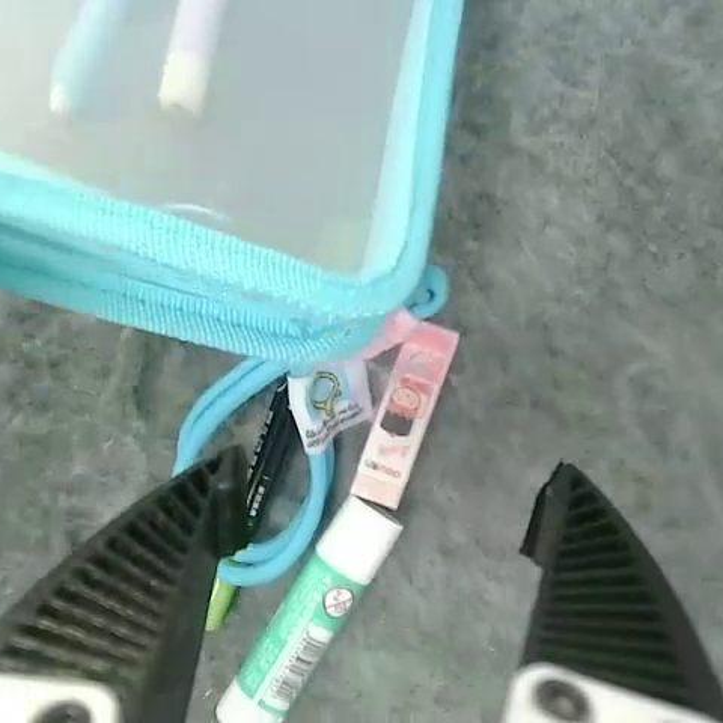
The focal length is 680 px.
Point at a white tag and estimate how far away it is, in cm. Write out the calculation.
Location: (327, 404)
Edge pixels: (294, 417), (370, 393)
Apparent span = √((370 − 294)² + (417 − 393)²) = 80 px
Actual span ≈ 2.7 cm
Depth = focal length × actual span ÷ apparent span = 680 × 2.7 ÷ 80 = 23.0 cm
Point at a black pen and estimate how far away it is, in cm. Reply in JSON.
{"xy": [262, 460], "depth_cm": 22.4}
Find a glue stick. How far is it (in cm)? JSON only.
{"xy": [312, 610], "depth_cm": 20.7}
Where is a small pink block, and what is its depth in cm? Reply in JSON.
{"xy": [402, 395], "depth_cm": 21.9}
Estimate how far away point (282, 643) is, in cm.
20.8
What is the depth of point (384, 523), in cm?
20.9
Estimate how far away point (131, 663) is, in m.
0.082
